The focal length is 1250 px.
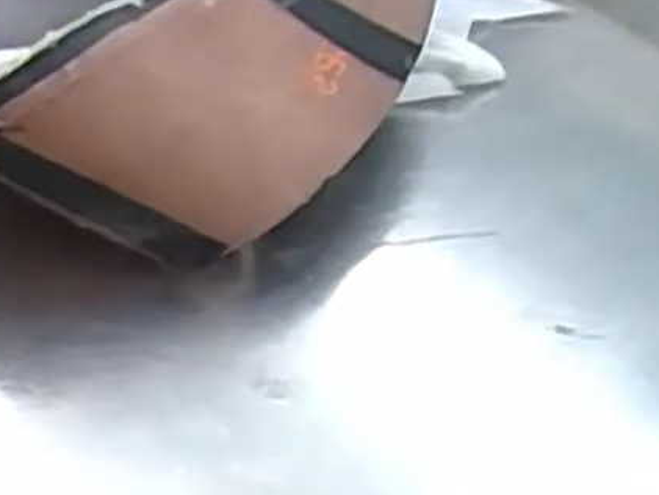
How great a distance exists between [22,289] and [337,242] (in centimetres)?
10.2

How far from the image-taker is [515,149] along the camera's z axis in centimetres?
48.6

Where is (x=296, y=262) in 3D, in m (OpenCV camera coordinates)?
(-0.011, 0.005, 0.403)

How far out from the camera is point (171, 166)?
359 mm

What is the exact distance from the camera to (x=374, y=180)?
1.473 ft

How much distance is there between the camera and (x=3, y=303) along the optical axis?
1.262ft

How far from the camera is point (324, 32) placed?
42.8 centimetres

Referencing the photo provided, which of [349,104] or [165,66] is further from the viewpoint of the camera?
[349,104]

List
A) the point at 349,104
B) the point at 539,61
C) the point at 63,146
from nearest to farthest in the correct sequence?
the point at 63,146 → the point at 349,104 → the point at 539,61

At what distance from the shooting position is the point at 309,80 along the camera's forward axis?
0.404 m

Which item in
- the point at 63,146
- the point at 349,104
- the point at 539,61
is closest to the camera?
the point at 63,146

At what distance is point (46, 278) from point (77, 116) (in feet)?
0.216

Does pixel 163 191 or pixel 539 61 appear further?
pixel 539 61

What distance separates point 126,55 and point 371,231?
10.6cm

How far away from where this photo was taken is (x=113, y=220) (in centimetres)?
37.2

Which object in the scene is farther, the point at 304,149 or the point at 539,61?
the point at 539,61

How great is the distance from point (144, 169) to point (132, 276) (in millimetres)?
49

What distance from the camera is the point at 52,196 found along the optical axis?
370 mm

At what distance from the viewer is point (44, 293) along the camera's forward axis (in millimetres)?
388

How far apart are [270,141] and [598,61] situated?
189 mm

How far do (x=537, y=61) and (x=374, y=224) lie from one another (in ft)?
0.445

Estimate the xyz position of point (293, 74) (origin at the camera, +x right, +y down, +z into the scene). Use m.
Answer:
(-0.012, -0.056, 0.403)

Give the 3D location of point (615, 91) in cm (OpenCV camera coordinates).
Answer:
(11.3, -6.2, 50.7)
